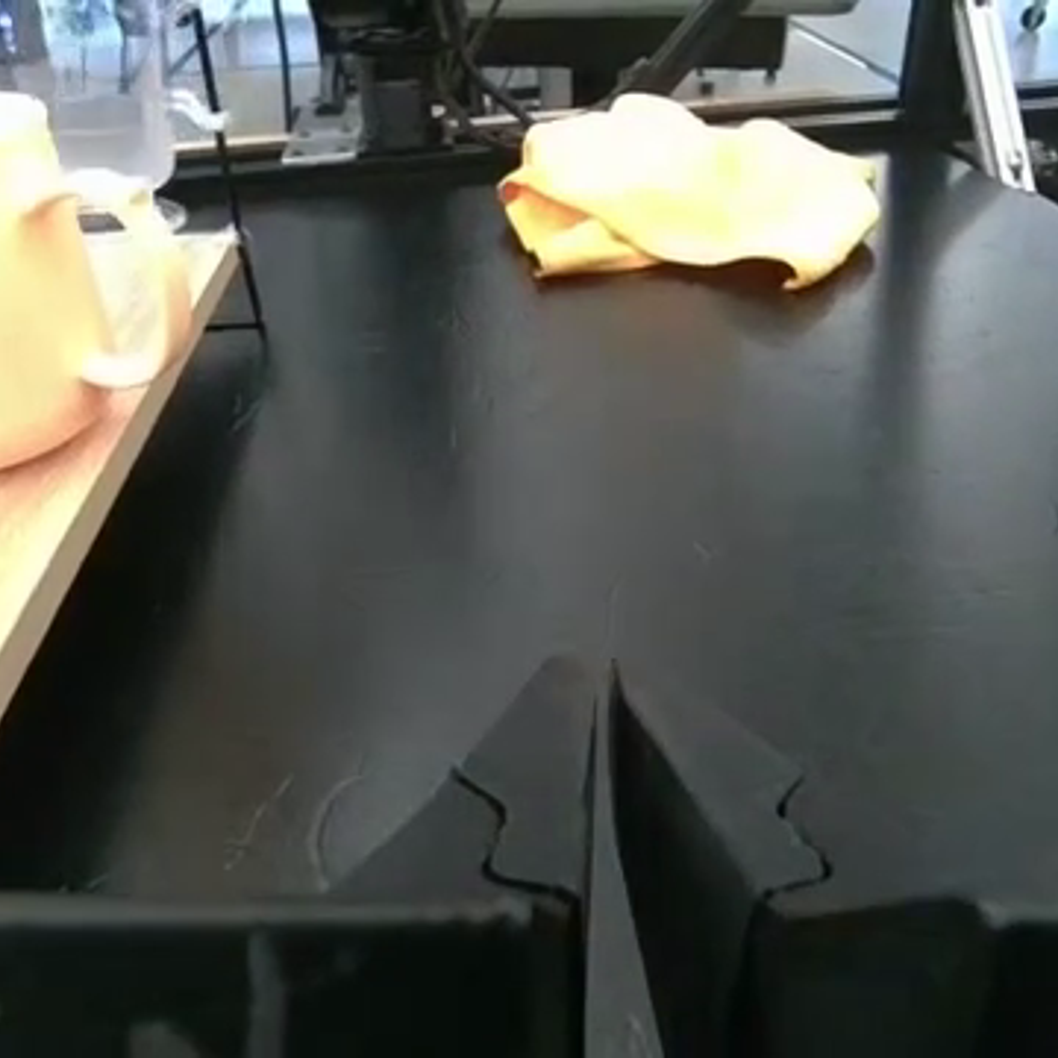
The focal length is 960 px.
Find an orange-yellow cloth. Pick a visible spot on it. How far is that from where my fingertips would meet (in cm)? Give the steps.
Where the fingertips would meet: at (601, 705), depth ≈ 11.0 cm
Orange-yellow cloth: at (697, 183), depth ≈ 48.3 cm
Ahead = object depth - fingertip depth = 48.3 - 11.0 = 37.3 cm
Right of the fingertips ≈ 8.4 cm
Down from the fingertips ≈ -20.0 cm
Total distance = √(ahead² + right² + down²) = √(37.3² + 8.4² + (-20.0)²) = 43.1 cm
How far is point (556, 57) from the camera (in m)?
0.846
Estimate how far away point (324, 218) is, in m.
0.556
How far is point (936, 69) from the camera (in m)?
0.607
